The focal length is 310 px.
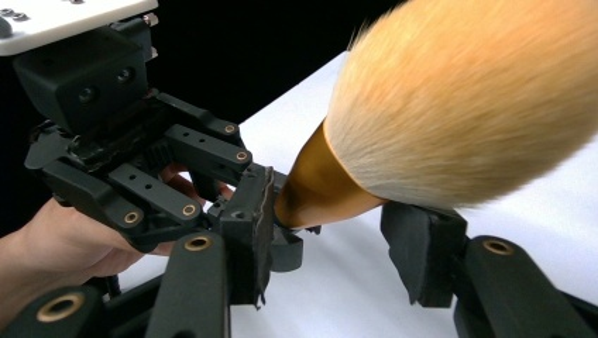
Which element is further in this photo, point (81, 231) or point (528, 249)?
point (528, 249)

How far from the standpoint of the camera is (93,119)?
143mm

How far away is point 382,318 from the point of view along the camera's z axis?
19.4cm

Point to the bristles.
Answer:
(464, 99)

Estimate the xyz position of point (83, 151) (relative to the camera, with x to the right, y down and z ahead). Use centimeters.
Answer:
(-9.7, -0.8, 13.8)

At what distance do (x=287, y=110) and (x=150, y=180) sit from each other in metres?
0.38

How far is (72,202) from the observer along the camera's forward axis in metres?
0.14

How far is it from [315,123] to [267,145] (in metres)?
0.07

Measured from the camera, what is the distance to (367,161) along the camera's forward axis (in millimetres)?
66

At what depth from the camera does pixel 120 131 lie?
0.487 ft

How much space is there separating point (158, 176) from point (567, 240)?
9.60 inches

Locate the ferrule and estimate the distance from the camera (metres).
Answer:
(316, 186), 0.081 metres

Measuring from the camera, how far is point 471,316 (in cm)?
6.7

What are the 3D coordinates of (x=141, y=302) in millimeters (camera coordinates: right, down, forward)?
(-31, 27, 61)

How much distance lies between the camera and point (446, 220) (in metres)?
0.07

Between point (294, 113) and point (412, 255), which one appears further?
point (294, 113)

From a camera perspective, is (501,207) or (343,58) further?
(343,58)

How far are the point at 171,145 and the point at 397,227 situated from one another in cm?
12.5

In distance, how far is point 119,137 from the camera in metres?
0.15
